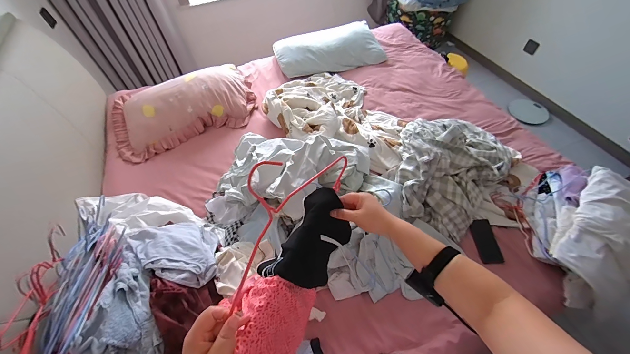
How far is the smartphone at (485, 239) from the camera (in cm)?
98.1
